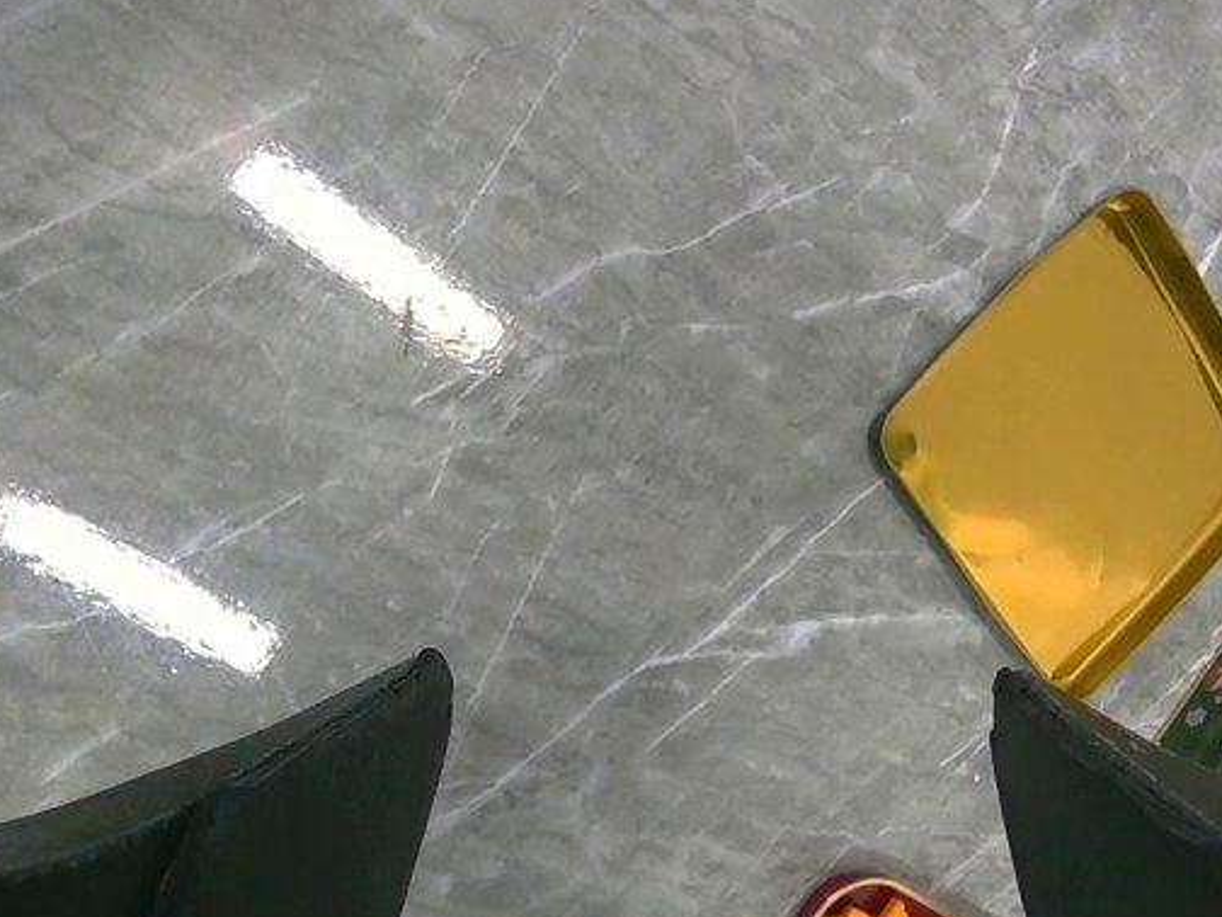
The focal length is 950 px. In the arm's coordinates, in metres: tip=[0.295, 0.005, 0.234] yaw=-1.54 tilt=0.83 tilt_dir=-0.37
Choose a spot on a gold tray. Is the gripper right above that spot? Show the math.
Gold tray: at (1085, 450)
Spot straight below the gripper: (506, 544)
Offset right in the picture ≈ 0.262 m
Offset up in the picture ≈ 0.038 m
Picture right, in the arm's axes = (cos(yaw), sin(yaw)) = (cos(-1.54), sin(-1.54)) = (0.031, -1.000)
Picture up, in the arm's axes = (-sin(yaw), cos(yaw)) = (1.000, 0.031)
Move = offset right × picture right + offset up × picture up = 0.262 × (0.031, -1.000) + 0.038 × (1.000, 0.031) = (0.046, -0.261) m
New position = tip + move = (0.295, 0.005) + (0.046, -0.261) = (0.341, -0.256) m
Distance to move = √(0.046² + (-0.261)²) = 0.265 m
Lined up (within 0.02 m)? 0.265 ≥ 0.02, so no
